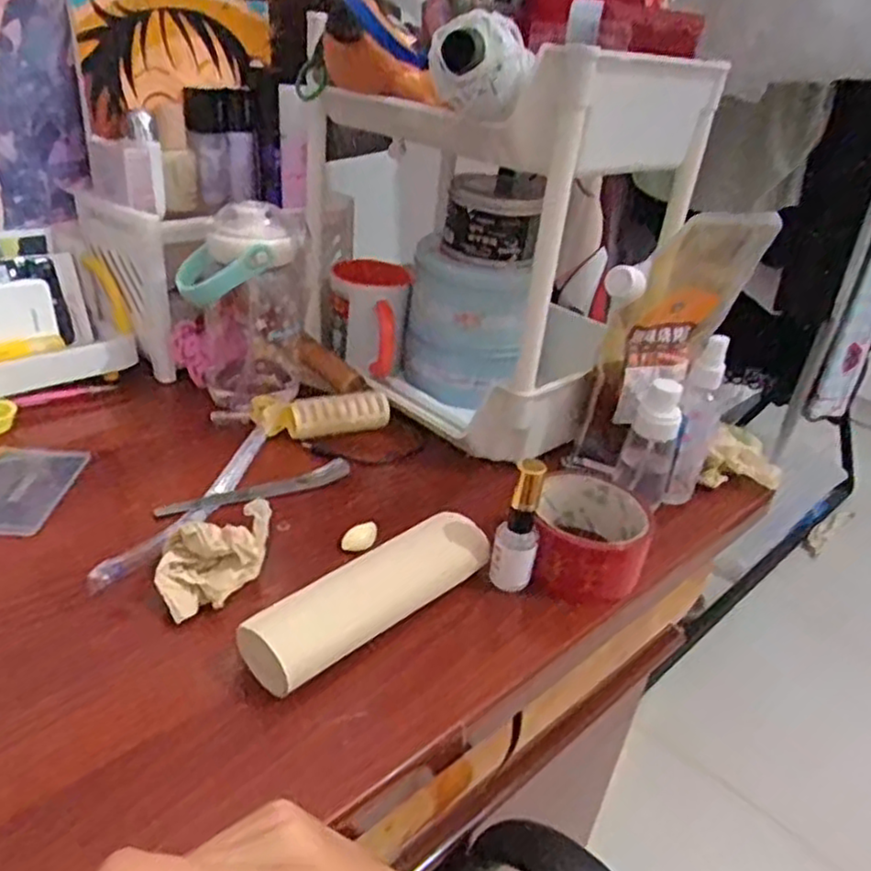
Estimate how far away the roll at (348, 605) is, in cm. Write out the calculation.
Opposite edges: (249, 671), (477, 526)
True size ≈ 16.3 cm
Size in the image = √((477 − 249)² + (671 − 526)²) = 270 px
Focal length ≈ 730 px
Depth = focal length × true size ÷ size in the image = 730 × 16.3 ÷ 270 = 44.1 cm
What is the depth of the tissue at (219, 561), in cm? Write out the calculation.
Opposite edges: (153, 579), (269, 534)
True size ≈ 7.9 cm
Size in the image = √((269 − 153)² + (579 − 534)²) = 124 px
Depth = focal length × true size ÷ size in the image = 730 × 7.9 ÷ 124 = 46.5 cm
